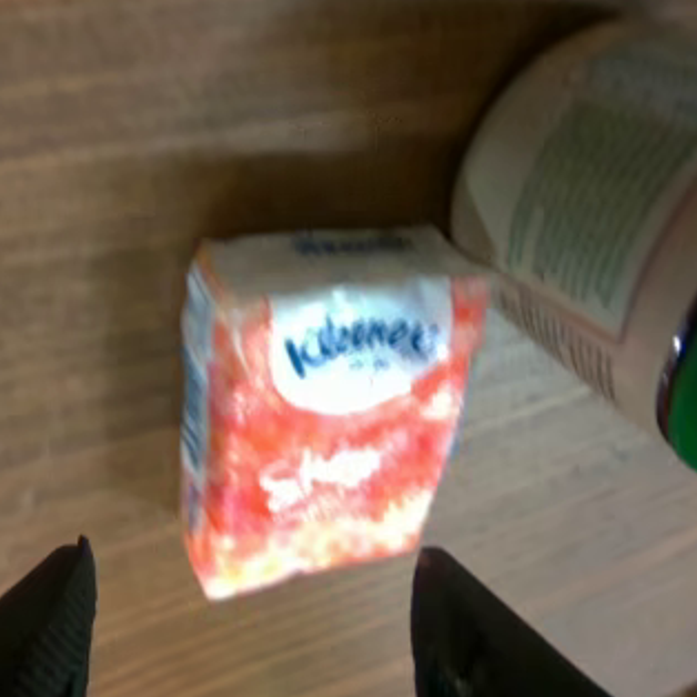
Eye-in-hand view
(1) the tissue packet, width
Use centimetres. Leave out the unit.
Solution: 5.4
(2) how far away is the tissue packet from the camera in this shot
Use centimetres. Leave out the unit.
Solution: 12.2
